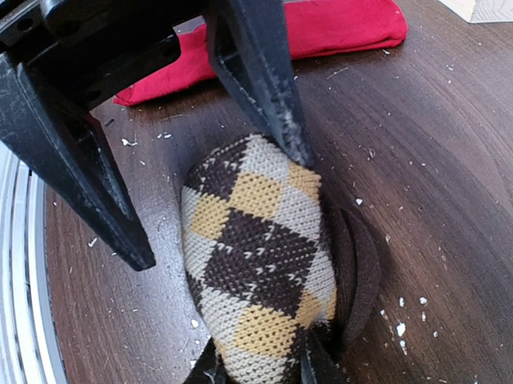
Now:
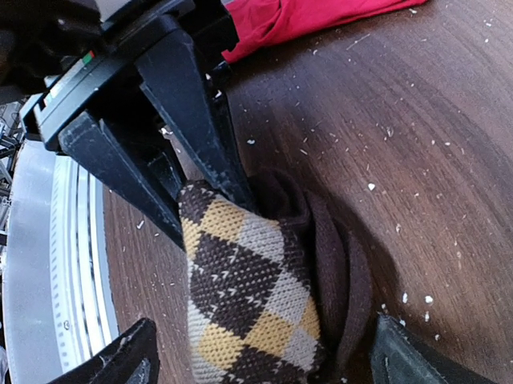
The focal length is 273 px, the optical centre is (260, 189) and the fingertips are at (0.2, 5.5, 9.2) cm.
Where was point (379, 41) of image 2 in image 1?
[357, 74]
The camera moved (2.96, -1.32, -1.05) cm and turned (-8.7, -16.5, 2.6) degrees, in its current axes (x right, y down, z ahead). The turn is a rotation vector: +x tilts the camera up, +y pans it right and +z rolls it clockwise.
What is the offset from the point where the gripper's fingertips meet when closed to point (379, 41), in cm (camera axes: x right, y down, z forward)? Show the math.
Same point in image 1: (357, 74)
Lens distortion: too large to triangulate
Depth ≈ 13.0 cm
Right of the camera ≈ 6.8 cm
Down from the camera ≈ -8.6 cm
From the fingertips = (right, down, depth) - fingertips = (6.8, -8.6, 13.0) - (0.2, 5.5, 9.2) = (6.6, -14.1, 3.8) cm
Between the fingers? no
